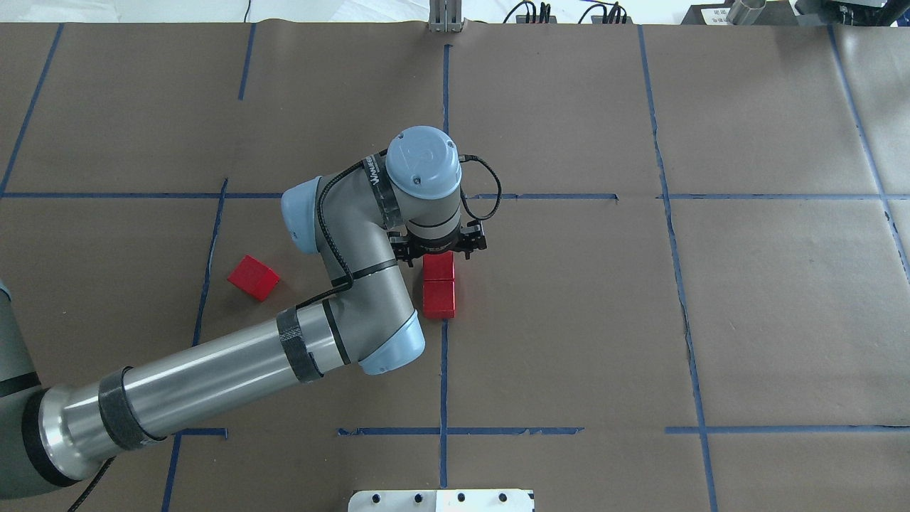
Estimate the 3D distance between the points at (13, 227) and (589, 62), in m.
1.10
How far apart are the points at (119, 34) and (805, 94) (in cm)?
138.9
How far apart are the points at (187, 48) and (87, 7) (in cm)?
39.2
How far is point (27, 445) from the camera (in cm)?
43.4
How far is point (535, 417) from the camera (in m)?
0.77
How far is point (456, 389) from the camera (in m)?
0.78
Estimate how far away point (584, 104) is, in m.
0.97
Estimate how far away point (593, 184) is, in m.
0.90
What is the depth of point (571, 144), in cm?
93.9
